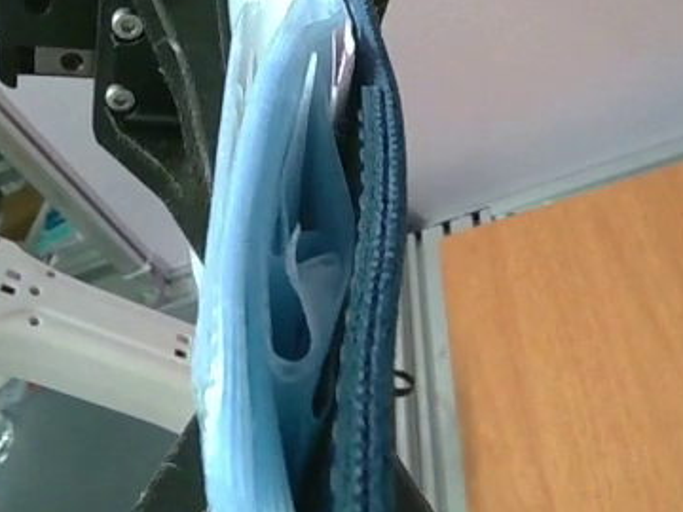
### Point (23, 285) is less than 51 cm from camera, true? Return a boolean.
True

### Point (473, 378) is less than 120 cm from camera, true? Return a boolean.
True

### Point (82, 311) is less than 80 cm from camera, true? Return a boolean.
True

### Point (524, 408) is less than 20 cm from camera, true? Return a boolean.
False

